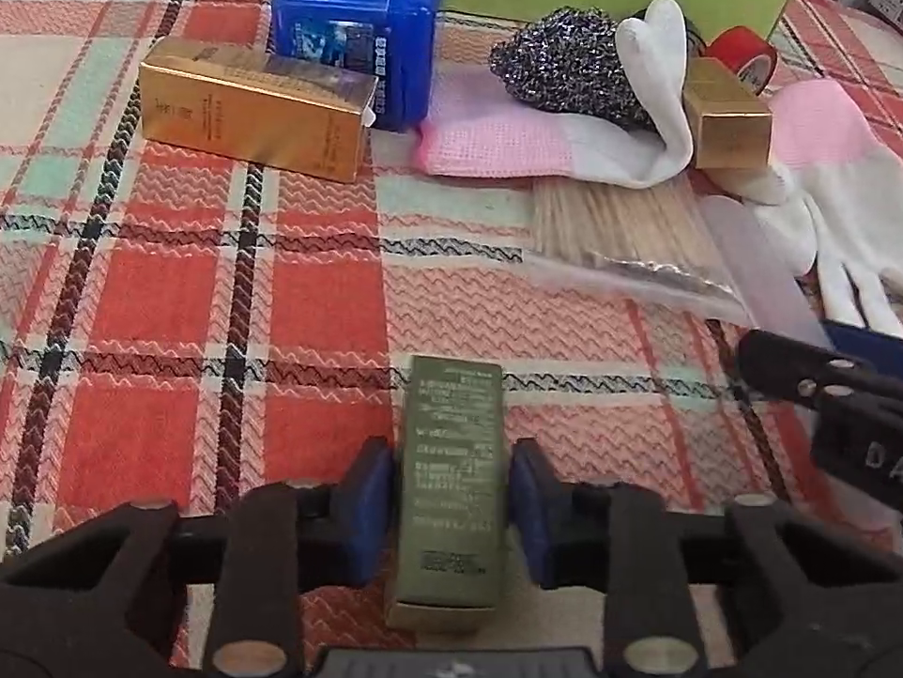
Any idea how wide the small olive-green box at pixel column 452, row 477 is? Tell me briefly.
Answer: roughly 0.021 m
